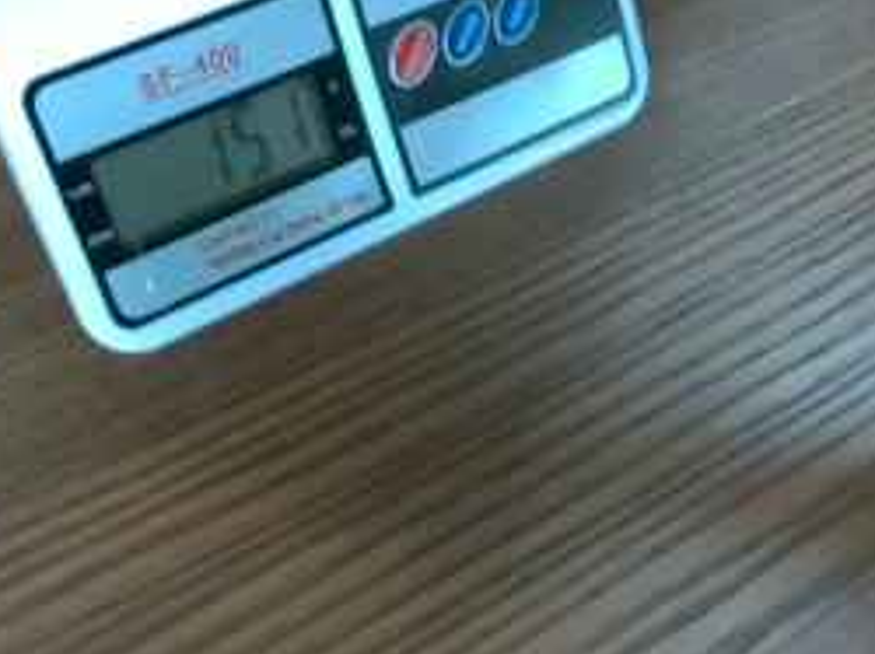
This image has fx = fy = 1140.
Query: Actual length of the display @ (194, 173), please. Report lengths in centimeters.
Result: 5.0 centimeters
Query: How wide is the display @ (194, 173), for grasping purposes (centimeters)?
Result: 2.0 centimeters
